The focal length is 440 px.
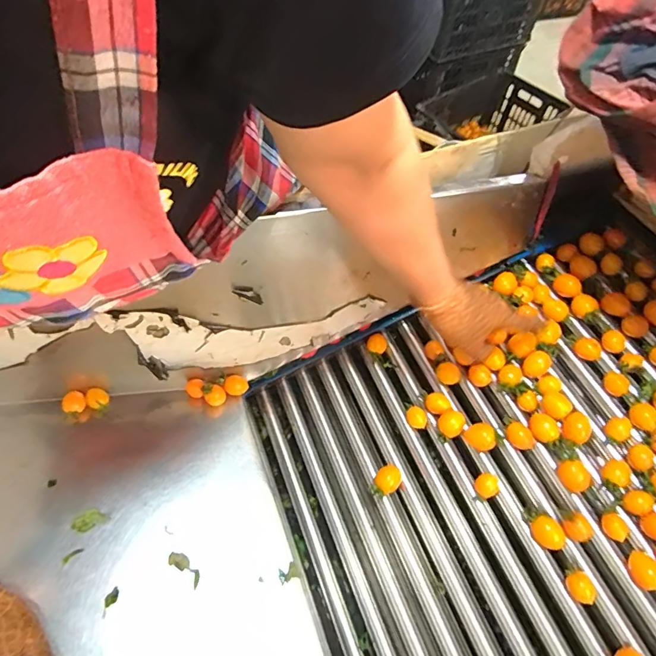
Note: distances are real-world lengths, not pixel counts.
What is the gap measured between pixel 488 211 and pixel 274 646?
1.690ft

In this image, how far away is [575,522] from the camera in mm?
449

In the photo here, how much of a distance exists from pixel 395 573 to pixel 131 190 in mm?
481

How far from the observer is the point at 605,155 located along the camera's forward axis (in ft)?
1.649

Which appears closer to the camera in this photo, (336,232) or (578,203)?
(336,232)

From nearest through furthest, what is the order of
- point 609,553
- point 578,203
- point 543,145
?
point 609,553 → point 543,145 → point 578,203

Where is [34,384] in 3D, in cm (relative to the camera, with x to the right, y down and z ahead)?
(-33.2, 6.3, 49.7)

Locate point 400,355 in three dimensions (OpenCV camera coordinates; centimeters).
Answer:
(9.8, 3.8, 59.9)

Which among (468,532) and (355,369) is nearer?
(468,532)

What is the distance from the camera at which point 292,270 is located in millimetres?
500

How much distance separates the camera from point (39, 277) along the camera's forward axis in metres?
0.187

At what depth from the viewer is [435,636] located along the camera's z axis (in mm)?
458

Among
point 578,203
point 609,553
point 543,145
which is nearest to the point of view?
point 609,553

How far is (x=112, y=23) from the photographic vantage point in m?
0.120

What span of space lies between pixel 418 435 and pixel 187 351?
0.986 ft

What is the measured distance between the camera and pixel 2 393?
485 millimetres

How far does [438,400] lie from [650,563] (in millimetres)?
252

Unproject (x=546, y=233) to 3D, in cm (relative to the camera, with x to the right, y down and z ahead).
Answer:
(29.2, -12.7, 58.9)

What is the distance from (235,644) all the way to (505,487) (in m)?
0.324

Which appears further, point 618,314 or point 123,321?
point 618,314

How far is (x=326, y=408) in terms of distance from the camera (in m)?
0.596

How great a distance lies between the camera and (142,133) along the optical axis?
146mm

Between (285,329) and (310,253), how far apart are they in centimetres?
10.3
